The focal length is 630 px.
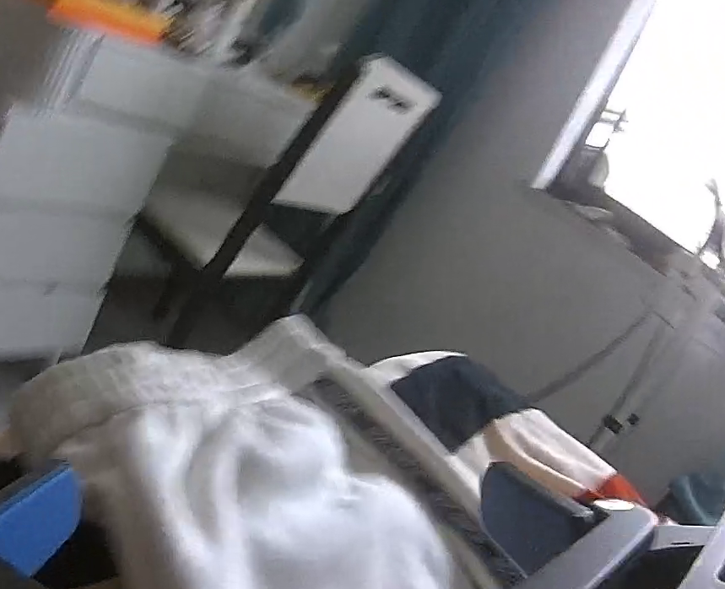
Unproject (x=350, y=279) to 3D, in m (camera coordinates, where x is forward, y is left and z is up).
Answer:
(2.178, 0.040, 0.050)

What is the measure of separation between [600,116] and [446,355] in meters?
1.506

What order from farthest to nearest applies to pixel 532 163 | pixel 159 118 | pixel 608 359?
pixel 532 163
pixel 608 359
pixel 159 118

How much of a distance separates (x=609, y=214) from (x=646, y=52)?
56.0cm

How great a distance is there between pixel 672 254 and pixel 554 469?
1.375 m

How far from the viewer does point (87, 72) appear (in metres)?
1.006

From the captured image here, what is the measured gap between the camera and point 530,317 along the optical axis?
6.217 feet

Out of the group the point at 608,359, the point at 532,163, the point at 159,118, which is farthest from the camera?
the point at 532,163

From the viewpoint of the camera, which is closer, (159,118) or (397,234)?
(159,118)

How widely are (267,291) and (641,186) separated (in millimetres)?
1239

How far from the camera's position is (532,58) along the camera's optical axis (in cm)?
189.1

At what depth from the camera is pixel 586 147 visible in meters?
1.937

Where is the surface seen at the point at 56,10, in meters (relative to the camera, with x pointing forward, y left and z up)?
(0.924, 0.512, 0.500)

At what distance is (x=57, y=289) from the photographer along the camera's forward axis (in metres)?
1.225

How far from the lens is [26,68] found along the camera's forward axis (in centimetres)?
94.8

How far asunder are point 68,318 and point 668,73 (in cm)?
188.6

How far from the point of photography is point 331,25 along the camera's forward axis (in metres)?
2.006

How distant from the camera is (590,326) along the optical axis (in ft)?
5.941

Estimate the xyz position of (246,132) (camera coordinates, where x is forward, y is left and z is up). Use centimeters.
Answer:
(139.1, 25.6, 37.0)

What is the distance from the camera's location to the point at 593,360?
5.578ft

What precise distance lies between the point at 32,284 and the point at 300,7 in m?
1.162

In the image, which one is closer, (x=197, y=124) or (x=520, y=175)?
(x=197, y=124)

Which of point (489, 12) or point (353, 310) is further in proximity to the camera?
point (353, 310)
